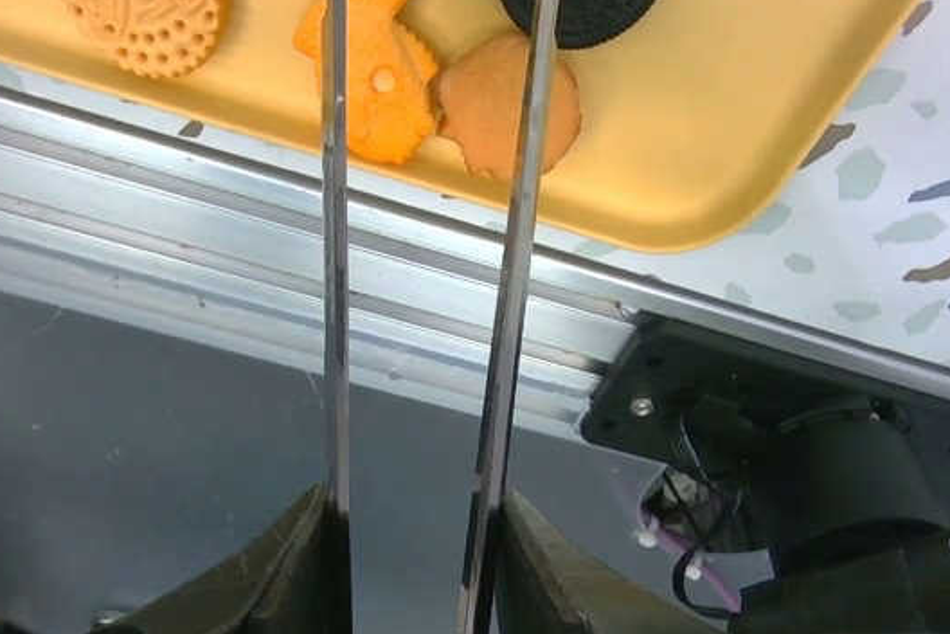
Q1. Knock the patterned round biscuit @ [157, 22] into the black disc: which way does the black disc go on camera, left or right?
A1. right

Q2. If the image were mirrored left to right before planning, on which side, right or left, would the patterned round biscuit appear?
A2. right

